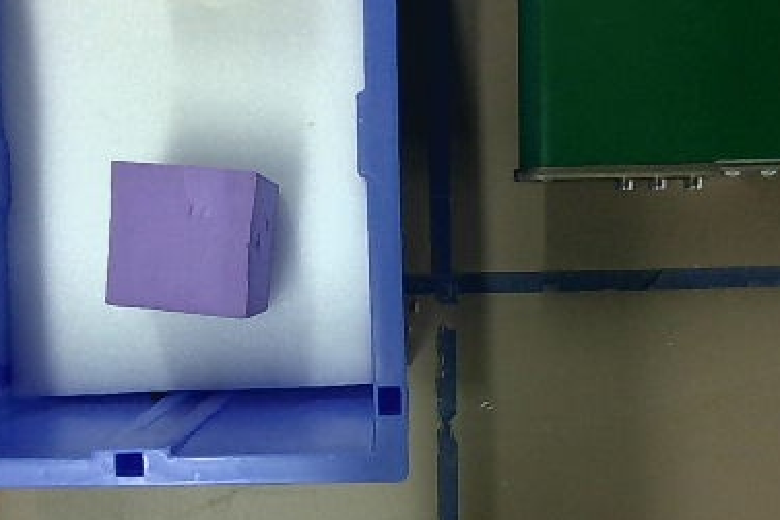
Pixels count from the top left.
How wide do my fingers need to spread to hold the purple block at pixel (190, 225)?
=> 6.7 centimetres
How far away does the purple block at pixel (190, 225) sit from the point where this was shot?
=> 39.4 centimetres
